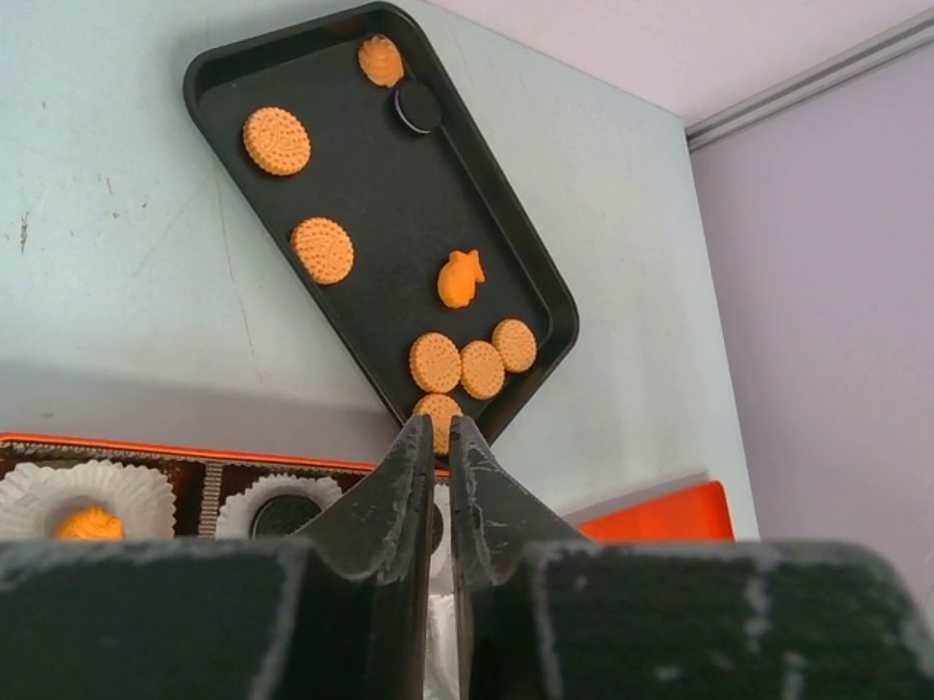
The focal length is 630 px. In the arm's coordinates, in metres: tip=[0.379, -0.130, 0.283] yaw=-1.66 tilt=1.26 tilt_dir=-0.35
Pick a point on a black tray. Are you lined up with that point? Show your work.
Black tray: pixel (415, 193)
Spot straight below the gripper: (155, 485)
Error right in the image ≈ 0.182 m
Error up in the image ≈ 0.250 m
Image right, in the arm's axes = (cos(yaw), sin(yaw)) = (cos(-1.66), sin(-1.66)) = (-0.089, -0.996)
Image up, in the arm's axes = (-sin(yaw), cos(yaw)) = (0.996, -0.089)
Move = error right × image right + error up × image up = 0.182 × (-0.089, -0.996) + 0.250 × (0.996, -0.089) = (0.233, -0.204) m
Target = tip + move = (0.379, -0.130) + (0.233, -0.204) = (0.612, -0.334) m
Length of the move = √(0.233² + (-0.204)²) = 0.310 m
Lined up (within 0.02 m)? 0.310 ≥ 0.02, so no
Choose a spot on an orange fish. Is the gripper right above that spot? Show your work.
Orange fish: pixel (463, 276)
Spot straight below the gripper: (155, 485)
Error right in the image ≈ 0.224 m
Error up in the image ≈ 0.182 m
Image right, in the arm's axes = (cos(yaw), sin(yaw)) = (cos(-1.66), sin(-1.66)) = (-0.089, -0.996)
Image up, in the arm's axes = (-sin(yaw), cos(yaw)) = (0.996, -0.089)
Move = error right × image right + error up × image up = 0.224 × (-0.089, -0.996) + 0.182 × (0.996, -0.089) = (0.161, -0.239) m
Target = tip + move = (0.379, -0.130) + (0.161, -0.239) = (0.540, -0.369) m
Length of the move = √(0.161² + (-0.239)²) = 0.288 m
Lined up (within 0.02 m)? 0.288 ≥ 0.02, so no
